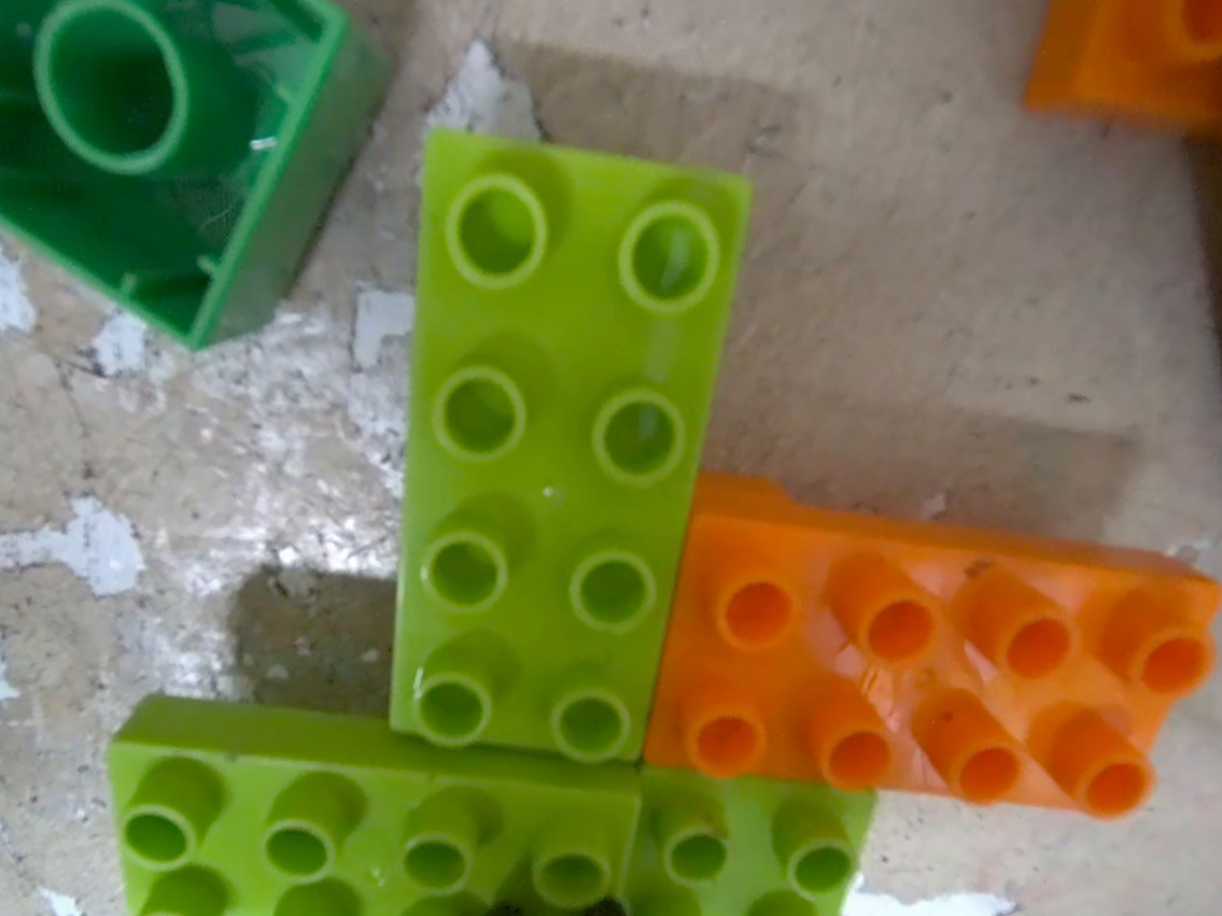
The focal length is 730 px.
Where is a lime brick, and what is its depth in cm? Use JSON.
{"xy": [317, 842], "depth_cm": 8.9}
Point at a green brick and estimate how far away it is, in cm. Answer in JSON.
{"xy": [130, 88], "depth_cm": 7.2}
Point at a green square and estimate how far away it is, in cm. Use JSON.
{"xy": [747, 850], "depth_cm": 9.6}
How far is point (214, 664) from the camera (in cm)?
10.8
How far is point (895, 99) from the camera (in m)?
0.084
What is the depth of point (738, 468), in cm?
9.9
